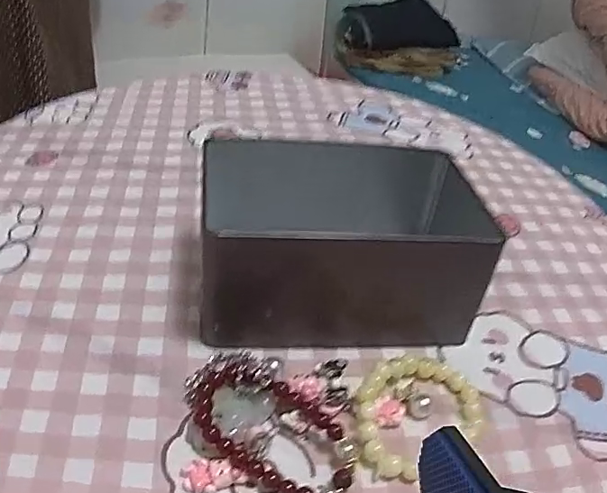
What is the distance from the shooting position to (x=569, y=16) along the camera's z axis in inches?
74.40

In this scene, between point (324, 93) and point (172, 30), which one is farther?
point (172, 30)

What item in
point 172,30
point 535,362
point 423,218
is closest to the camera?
point 535,362

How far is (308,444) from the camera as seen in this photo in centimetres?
23.0

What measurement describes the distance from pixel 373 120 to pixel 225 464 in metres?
0.389

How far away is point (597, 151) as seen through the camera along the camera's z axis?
4.478ft

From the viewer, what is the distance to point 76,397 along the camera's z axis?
0.232 m

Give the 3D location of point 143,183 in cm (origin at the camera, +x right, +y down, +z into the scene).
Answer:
(-11.3, -4.6, 38.7)

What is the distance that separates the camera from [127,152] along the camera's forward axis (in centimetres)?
42.1

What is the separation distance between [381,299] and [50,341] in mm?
164

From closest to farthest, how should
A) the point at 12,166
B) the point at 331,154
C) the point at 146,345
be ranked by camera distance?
the point at 146,345
the point at 331,154
the point at 12,166

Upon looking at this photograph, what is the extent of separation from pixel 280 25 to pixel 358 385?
1.611 m

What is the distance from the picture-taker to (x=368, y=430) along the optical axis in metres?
0.240

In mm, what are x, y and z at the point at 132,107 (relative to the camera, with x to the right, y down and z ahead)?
(-157, -132, 495)

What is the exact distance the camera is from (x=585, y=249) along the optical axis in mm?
393

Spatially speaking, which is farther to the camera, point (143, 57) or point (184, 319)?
point (143, 57)

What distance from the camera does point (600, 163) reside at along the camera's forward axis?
1295 mm

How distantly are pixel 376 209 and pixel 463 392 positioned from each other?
0.428 ft

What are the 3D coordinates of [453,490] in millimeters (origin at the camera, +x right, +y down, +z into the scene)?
(30, 45, 97)

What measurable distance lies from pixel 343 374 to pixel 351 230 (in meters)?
0.113

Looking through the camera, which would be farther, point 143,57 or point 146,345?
point 143,57

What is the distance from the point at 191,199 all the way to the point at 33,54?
0.626m

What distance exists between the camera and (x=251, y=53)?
1.706 m
